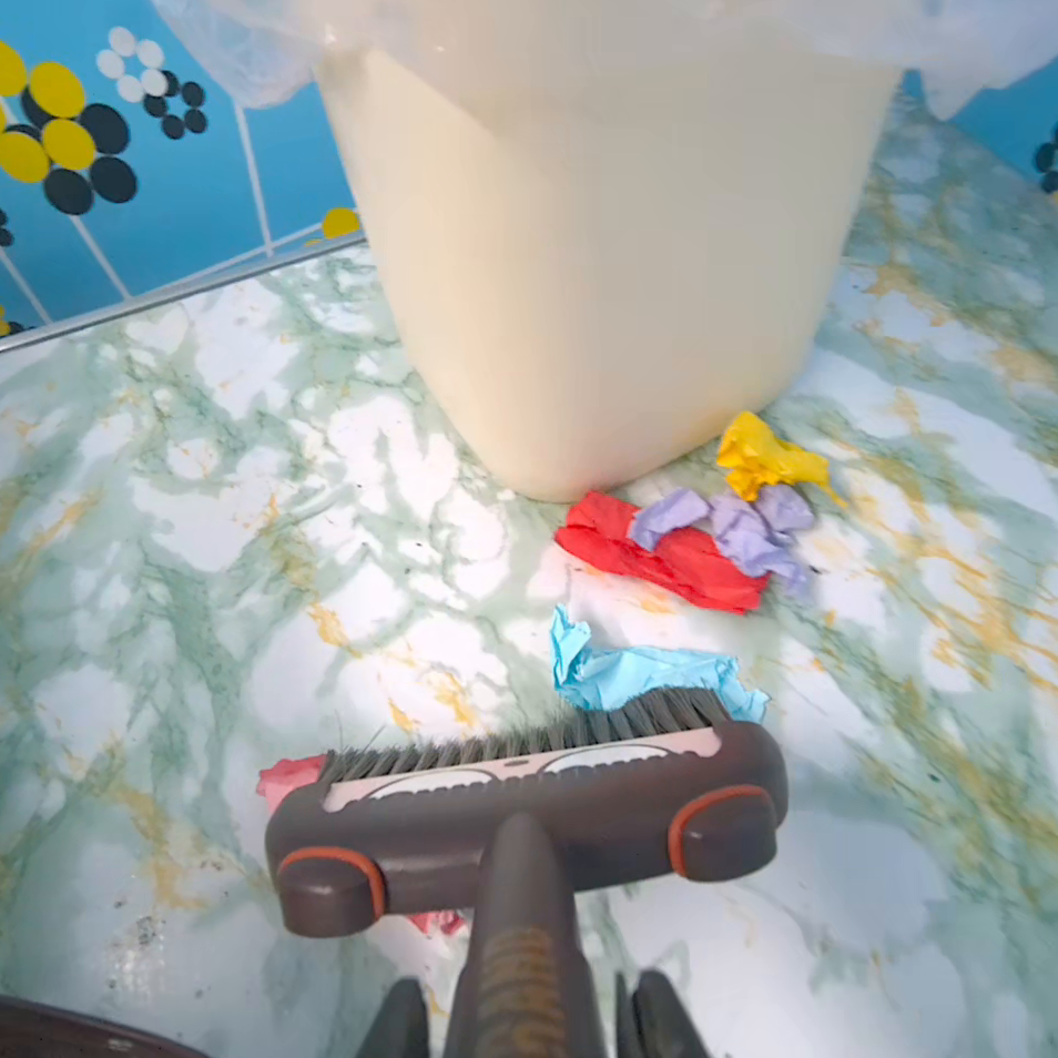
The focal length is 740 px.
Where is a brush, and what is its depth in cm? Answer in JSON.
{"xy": [648, 784], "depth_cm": 18.2}
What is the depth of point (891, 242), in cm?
42.9
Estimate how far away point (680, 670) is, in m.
0.293
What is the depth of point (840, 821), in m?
0.264
